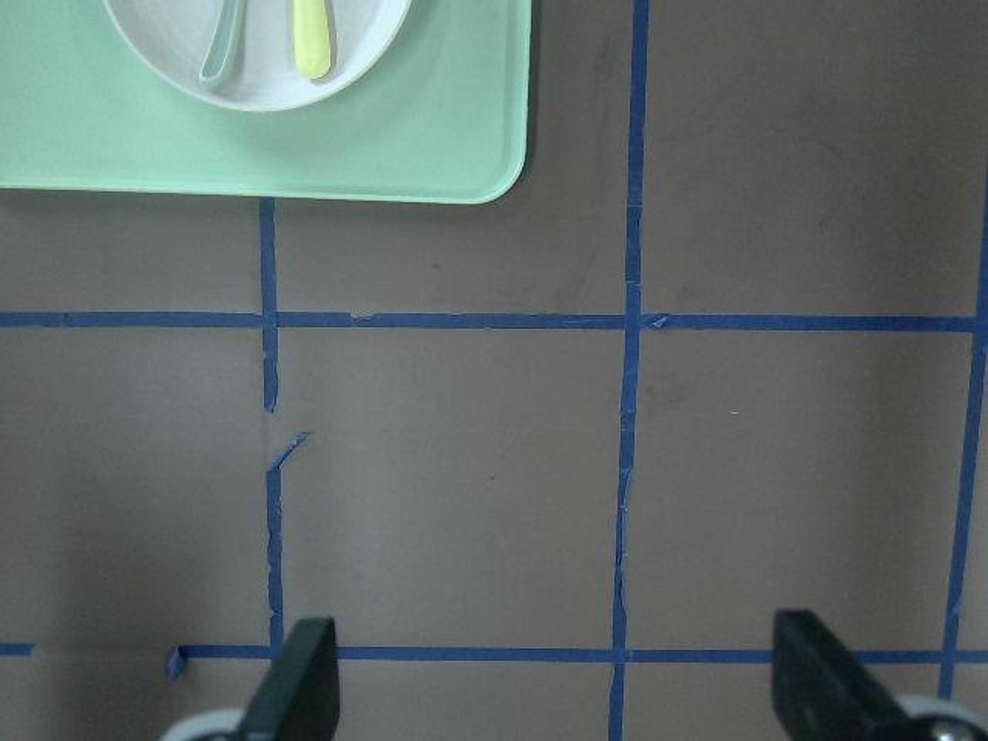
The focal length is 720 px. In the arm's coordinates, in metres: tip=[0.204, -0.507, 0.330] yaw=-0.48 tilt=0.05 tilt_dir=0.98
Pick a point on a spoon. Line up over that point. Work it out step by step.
Spoon: pixel (221, 57)
Where the gripper would land: (516, 429)
Gap right in the picture ≈ -0.186 m
Gap up in the picture ≈ 0.246 m
Picture right, in the arm's axes = (cos(yaw), sin(yaw)) = (cos(-0.48), sin(-0.48)) = (0.887, -0.462)
Picture up, in the arm's axes = (-sin(yaw), cos(yaw)) = (0.462, 0.887)
Move = gap right · picture right + gap up · picture up = -0.186 · (0.887, -0.462) + 0.246 · (0.462, 0.887) = (-0.051, 0.304) m
Goal = tip + move = (0.204, -0.507) + (-0.051, 0.304) = (0.153, -0.203) m
Distance to move = √((-0.051)² + 0.304²) = 0.308 m
Lined up before moving (within 0.02 m)? 0.308 ≥ 0.02, so no
